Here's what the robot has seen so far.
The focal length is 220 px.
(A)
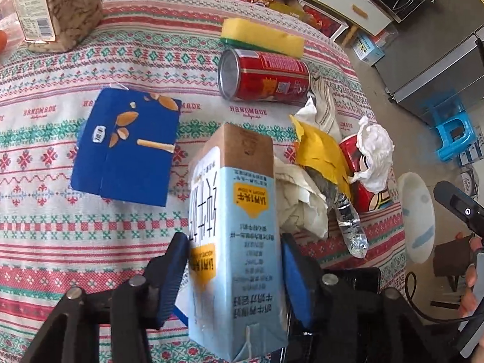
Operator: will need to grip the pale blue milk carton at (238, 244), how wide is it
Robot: ~4.6 cm
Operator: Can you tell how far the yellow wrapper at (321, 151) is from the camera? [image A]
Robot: ~15.8 cm
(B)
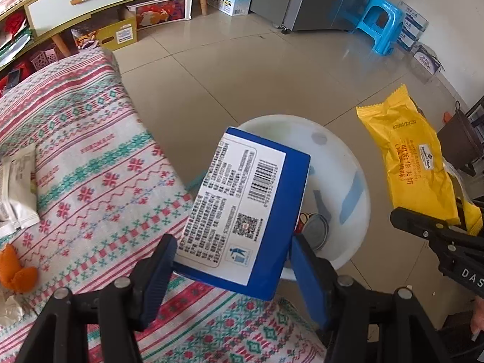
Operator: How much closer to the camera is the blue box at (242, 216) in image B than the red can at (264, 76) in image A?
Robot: 6.5 cm
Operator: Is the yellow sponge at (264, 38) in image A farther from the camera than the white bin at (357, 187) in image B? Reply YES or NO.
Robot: NO
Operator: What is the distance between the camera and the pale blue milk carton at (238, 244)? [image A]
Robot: ~9.1 cm
